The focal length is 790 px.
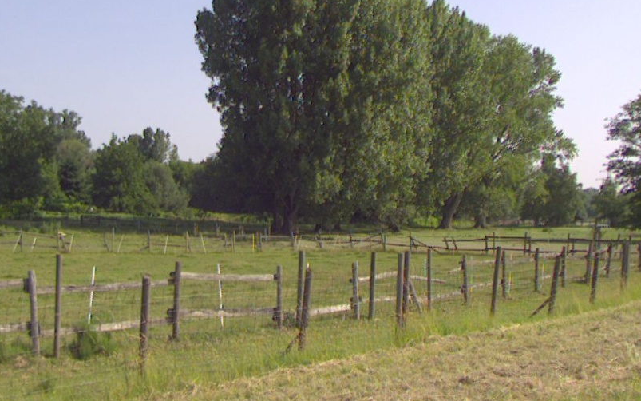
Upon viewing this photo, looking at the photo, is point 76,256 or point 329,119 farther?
point 329,119

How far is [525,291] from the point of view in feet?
86.1

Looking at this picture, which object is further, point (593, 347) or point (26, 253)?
point (26, 253)

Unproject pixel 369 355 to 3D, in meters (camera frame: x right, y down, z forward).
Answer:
(0.65, 2.12, 11.46)

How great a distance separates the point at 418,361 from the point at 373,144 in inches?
2796

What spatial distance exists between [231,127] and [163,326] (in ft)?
212

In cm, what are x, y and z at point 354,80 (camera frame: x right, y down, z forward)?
(298, -1119, 7950)

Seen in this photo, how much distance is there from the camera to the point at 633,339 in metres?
11.7

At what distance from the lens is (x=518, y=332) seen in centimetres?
1333

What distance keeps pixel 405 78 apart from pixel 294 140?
40.6ft

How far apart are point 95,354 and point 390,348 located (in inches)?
176

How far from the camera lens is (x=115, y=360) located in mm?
11602

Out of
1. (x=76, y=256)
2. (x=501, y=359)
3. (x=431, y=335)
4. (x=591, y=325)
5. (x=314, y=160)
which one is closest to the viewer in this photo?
(x=501, y=359)

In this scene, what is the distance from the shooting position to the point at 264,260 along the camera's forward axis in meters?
46.0

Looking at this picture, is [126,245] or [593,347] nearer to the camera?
[593,347]

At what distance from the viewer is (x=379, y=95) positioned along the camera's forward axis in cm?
8034

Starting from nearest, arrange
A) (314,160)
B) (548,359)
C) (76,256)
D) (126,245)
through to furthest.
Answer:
(548,359)
(76,256)
(126,245)
(314,160)

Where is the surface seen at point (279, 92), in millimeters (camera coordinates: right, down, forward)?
(-4195, -10159, 78516)

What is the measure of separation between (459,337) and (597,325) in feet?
10.6

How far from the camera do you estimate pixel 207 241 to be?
64.0 m

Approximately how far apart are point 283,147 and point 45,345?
66.8 m

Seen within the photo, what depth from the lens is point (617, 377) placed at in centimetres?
861

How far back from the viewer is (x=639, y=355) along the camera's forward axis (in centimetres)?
967
